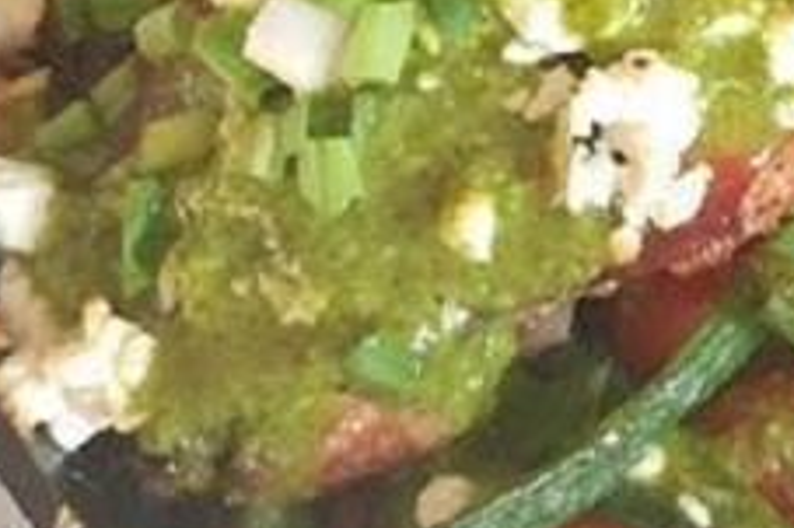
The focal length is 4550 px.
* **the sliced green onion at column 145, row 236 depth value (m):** 0.634
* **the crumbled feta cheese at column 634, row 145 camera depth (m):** 0.615
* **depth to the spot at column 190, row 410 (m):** 0.622
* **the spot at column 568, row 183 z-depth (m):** 0.613
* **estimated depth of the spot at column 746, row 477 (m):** 0.627
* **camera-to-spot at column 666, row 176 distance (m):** 0.615
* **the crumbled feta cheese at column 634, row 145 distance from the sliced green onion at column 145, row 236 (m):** 0.071
